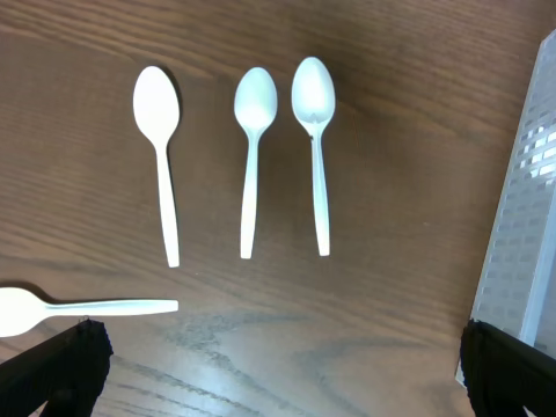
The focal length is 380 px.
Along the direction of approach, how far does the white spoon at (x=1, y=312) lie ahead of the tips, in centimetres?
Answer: 16.1 cm
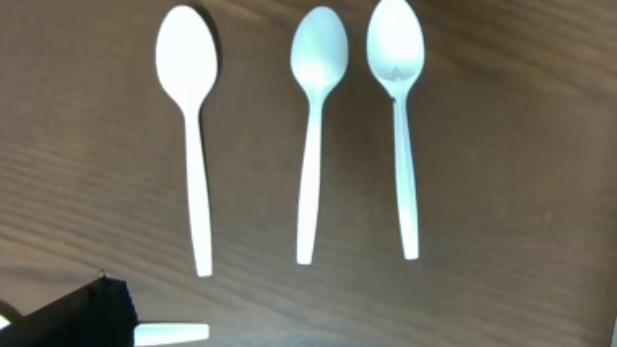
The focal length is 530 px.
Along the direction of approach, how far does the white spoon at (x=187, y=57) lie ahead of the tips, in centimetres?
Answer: 25.0 cm
